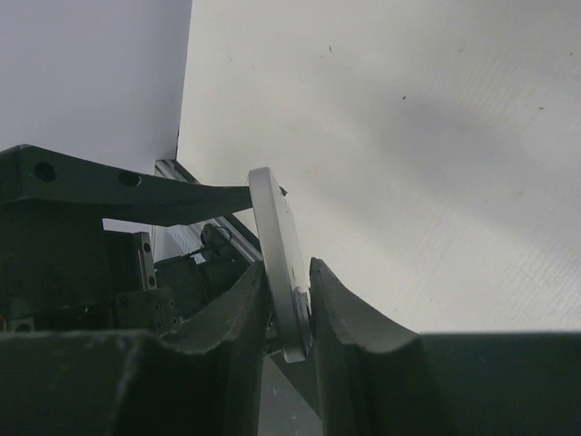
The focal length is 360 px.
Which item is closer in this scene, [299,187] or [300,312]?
[300,312]

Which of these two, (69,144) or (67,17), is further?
(69,144)

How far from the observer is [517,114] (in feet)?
0.85

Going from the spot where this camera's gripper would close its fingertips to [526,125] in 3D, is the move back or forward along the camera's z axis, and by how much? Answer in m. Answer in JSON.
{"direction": "forward", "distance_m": 0.105}

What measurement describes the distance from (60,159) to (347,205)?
0.976 feet

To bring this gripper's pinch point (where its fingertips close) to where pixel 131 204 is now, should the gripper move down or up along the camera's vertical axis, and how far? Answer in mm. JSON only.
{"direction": "up", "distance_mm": 25}

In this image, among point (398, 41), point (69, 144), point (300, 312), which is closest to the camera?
point (300, 312)

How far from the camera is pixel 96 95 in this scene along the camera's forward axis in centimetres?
58.9

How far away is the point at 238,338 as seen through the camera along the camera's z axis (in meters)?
0.07

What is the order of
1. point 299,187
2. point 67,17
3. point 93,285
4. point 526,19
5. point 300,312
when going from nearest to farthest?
point 300,312 → point 93,285 → point 526,19 → point 299,187 → point 67,17

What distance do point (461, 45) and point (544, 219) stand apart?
0.15m

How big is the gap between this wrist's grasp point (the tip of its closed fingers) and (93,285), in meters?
0.09

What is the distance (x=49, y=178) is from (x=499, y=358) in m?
0.15

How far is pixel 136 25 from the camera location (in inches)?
22.45

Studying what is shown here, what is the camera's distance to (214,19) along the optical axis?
0.50m

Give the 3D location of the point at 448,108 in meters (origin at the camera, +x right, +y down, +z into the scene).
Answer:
(0.131, -0.095, 0.293)

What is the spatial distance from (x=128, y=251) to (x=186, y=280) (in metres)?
0.29

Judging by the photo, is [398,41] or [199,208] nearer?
[199,208]

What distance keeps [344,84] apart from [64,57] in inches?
17.58

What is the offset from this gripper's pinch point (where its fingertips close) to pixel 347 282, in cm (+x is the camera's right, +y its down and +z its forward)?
(6.6, 5.2, 26.4)

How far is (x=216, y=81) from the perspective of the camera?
527 mm

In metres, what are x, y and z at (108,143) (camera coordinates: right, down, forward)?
(-0.338, -0.145, 0.649)

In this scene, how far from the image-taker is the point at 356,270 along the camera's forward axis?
39.9cm

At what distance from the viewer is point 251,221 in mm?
528

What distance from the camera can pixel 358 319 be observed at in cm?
8.3

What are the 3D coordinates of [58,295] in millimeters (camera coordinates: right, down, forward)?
(-91, 29, 138)

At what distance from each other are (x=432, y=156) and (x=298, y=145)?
169mm
